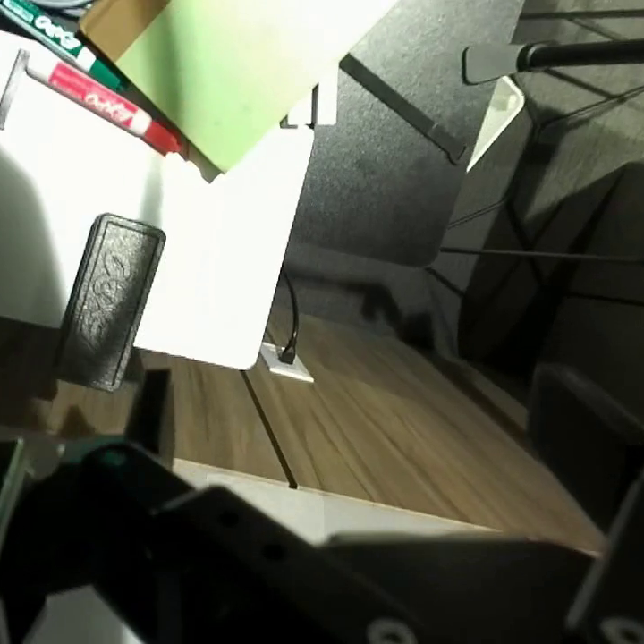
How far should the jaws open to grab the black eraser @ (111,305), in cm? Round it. 5 centimetres
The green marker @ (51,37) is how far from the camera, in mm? 458 millimetres
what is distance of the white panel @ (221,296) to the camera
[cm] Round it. 51 centimetres
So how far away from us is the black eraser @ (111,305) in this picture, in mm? 479 millimetres
